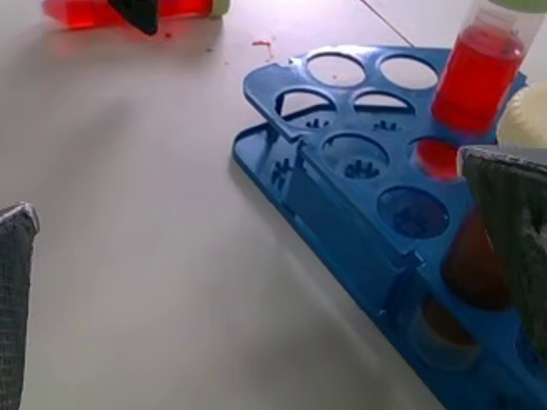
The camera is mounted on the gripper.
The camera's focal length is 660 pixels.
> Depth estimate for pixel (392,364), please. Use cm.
About 26.8 cm from the camera.
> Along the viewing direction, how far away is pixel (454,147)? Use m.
Roughly 0.278 m from the viewpoint.
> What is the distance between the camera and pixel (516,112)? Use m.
It's 0.190 m away.
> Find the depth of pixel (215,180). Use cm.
I'd estimate 31.6 cm.
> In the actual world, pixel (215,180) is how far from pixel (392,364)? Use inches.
4.5 in or so.
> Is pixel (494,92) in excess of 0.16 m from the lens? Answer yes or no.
Yes
